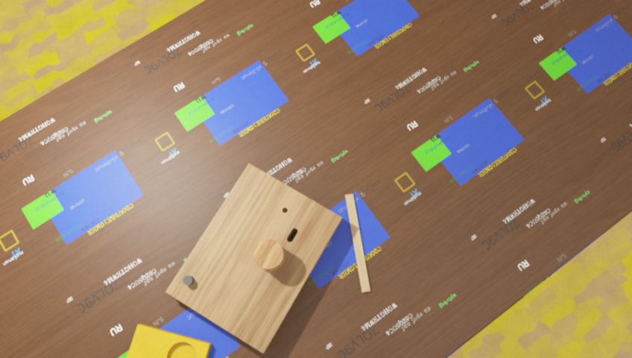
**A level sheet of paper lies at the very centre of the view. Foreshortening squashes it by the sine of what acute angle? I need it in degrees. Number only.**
76

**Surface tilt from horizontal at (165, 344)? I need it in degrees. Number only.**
1

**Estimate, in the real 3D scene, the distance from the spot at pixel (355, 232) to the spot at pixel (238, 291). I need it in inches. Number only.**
7

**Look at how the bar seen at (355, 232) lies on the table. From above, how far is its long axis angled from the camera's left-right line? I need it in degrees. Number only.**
81

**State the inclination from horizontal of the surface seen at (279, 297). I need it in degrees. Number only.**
0

